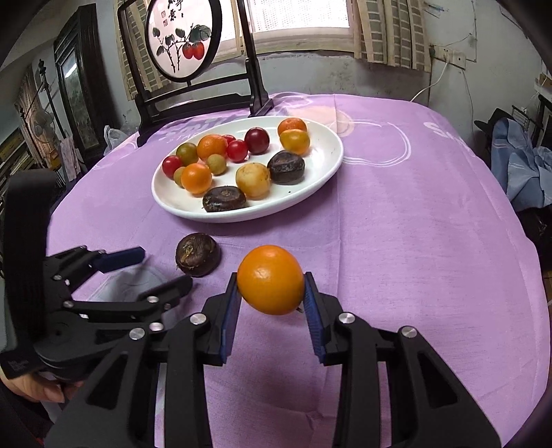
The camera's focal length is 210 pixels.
Suppose a sheet of paper hides the photo's right half. Would most of the purple cloth seen at x=396, y=224 be hidden?
yes
Once the picture is rotated 180 degrees, which would have the smaller top-origin y pixel value, the small red tomato seen at x=228, y=138 or the orange fruit seen at x=270, y=279?
the orange fruit
Suppose someone insists the small red tomato seen at x=228, y=138 is not closer to the camera than the orange fruit seen at x=270, y=279. Are they right or wrong?
right
If an editor dragged the two together until they overlapped, respecting occlusion by depth, which of the orange fruit seen at x=270, y=279 or the small red tomato seen at x=228, y=138 would stay fully visible?
the orange fruit
Nudging the purple cloth seen at x=396, y=224 so it sits nearer the image's vertical centre line means moving it which way, left or right?
left
If each object's y is its pixel distance from the top edge of the image, which is nearer zero, the small red tomato seen at x=228, y=138 or the orange fruit seen at x=270, y=279?
the small red tomato
